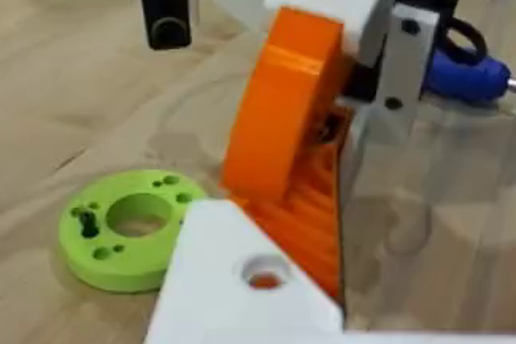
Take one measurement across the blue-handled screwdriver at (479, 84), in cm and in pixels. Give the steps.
True size ≈ 3.8 cm
Endpoints: (478, 101), (482, 60)
Size in pixels = √((482 - 478)² + (101 - 60)²) = 41 px
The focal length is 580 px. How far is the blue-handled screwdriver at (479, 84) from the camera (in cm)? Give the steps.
Distance from the camera = focal length × true size / size in pixels = 580 × 3.8 / 41 = 53.8 cm
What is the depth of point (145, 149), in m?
0.422
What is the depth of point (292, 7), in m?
0.141
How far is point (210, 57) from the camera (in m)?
0.543
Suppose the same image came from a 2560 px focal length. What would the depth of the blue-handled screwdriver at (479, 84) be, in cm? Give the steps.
Distance from the camera = focal length × true size / size in pixels = 2560 × 3.8 / 41 = 237.3 cm
